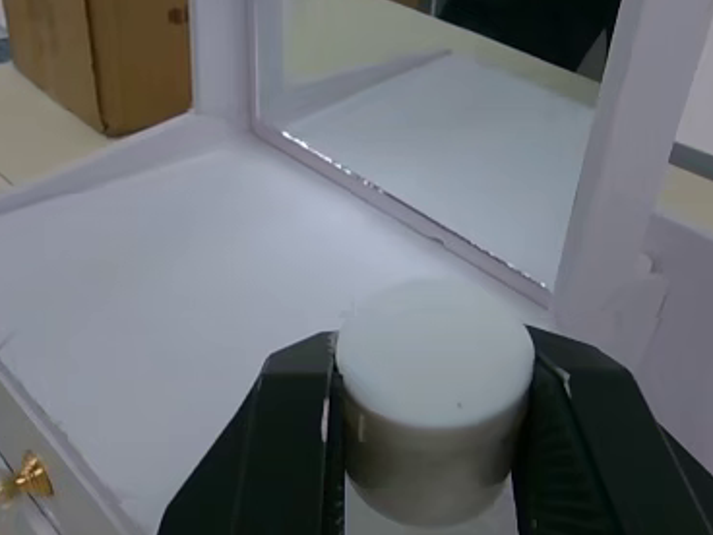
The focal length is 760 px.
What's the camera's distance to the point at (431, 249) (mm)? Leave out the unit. 228
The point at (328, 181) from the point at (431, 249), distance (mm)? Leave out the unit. 49
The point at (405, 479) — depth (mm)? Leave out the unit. 84
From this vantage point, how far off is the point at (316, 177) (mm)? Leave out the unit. 261
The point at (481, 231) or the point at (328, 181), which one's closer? point at (481, 231)
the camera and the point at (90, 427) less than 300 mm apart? Yes.
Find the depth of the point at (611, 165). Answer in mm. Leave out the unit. 173
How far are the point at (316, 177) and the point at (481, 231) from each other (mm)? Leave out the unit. 69
